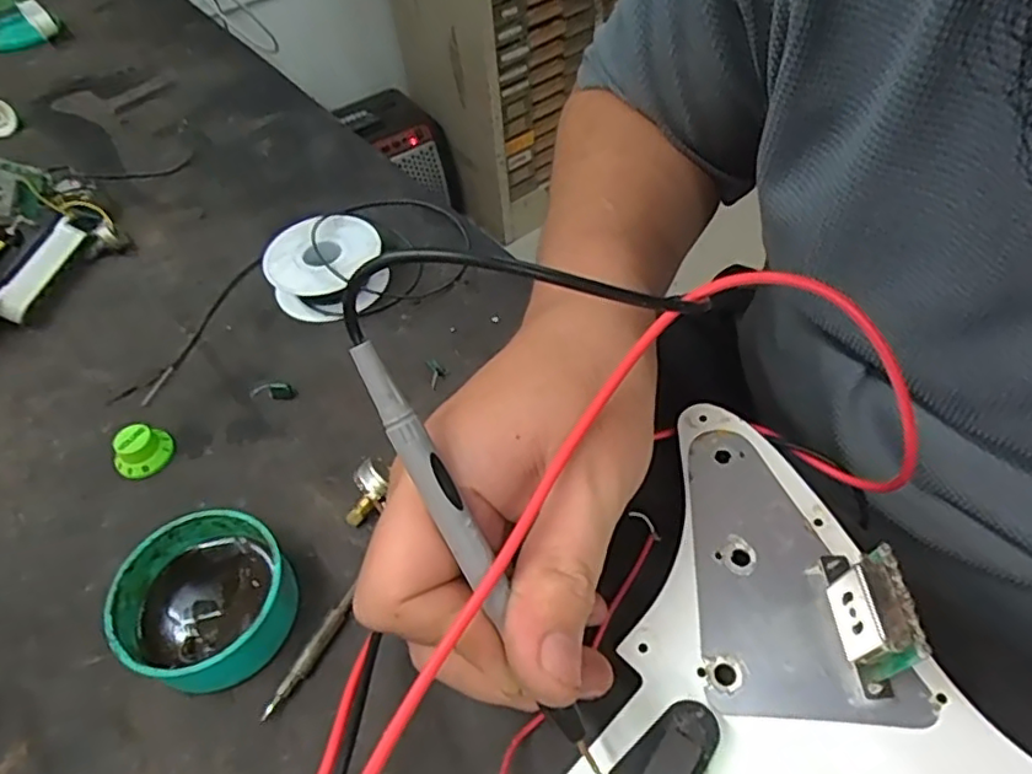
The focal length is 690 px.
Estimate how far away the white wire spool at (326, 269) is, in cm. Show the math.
Opposite edges: (261, 269), (389, 270)
Actual span: about 6.9 cm
Span in the image = sqrt((389 - 261)^2 + (270 - 269)^2) = 128 px
Depth = focal length * actual span / span in the image = 690 * 6.9 / 128 = 37.2 cm
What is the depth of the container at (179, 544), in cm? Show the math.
Opposite edges: (105, 601), (299, 601)
Actual span: about 7.2 cm
Span in the image = 299 - 105 = 194 px
Depth = focal length * actual span / span in the image = 690 * 7.2 / 194 = 25.6 cm
